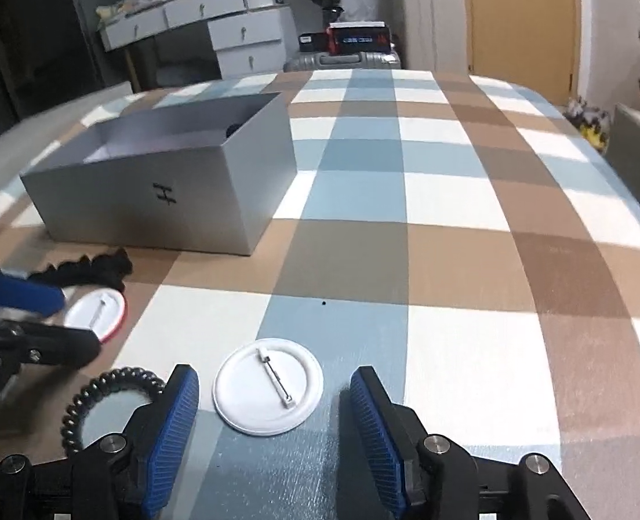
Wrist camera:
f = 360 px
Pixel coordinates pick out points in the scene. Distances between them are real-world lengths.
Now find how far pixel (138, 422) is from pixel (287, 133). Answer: They're about 199 millimeters apart.
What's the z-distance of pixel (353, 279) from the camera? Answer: 171 millimeters.
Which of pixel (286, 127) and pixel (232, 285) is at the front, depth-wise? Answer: Pixel (232, 285), I think.
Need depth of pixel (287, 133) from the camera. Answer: Its depth is about 228 millimeters.
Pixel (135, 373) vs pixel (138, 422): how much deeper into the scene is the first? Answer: Pixel (135, 373) is farther by 49 millimeters.
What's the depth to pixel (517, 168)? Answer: Its depth is about 248 millimeters.
